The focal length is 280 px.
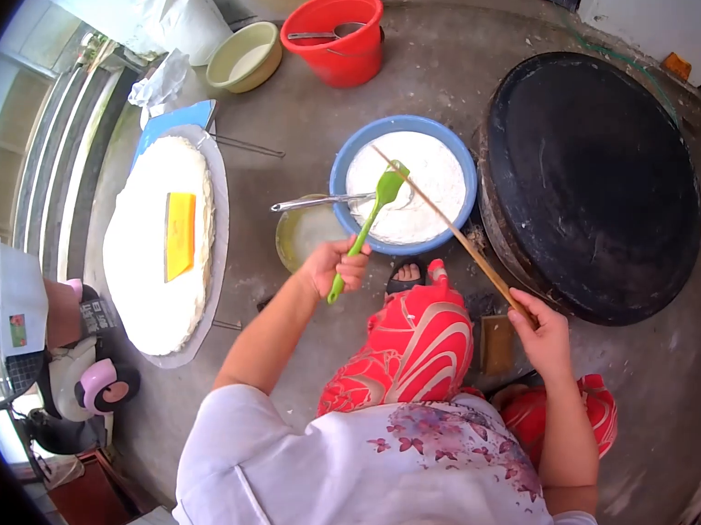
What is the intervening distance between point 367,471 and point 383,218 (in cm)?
57.0

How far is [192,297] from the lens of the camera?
0.475m

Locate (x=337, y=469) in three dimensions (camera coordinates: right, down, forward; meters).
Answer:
(-0.015, 0.162, 0.176)

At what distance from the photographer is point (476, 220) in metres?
0.643

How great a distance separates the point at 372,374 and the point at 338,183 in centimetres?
47.6

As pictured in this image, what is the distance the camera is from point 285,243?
0.773 metres

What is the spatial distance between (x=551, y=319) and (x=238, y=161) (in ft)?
3.334

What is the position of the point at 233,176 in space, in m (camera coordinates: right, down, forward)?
(-0.424, -0.299, 0.916)

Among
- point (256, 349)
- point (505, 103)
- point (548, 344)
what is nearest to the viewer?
point (548, 344)

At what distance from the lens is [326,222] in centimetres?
78.1

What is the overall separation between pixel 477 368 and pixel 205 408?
65.2cm

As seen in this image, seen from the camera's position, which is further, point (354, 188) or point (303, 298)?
point (354, 188)

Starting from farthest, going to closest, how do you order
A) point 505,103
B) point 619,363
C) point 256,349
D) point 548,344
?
1. point 619,363
2. point 505,103
3. point 256,349
4. point 548,344

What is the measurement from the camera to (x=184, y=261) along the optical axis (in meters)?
0.476

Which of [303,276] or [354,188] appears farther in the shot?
[354,188]

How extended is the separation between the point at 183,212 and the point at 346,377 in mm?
427

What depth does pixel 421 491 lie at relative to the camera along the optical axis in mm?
158

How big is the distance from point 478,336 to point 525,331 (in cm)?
39.2

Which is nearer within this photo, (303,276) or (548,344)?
(548,344)

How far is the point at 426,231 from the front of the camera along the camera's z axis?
25.54 inches

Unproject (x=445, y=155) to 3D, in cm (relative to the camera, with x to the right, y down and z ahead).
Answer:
(23.2, -26.5, 63.5)

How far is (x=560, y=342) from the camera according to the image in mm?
272

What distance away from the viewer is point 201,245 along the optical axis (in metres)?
0.467
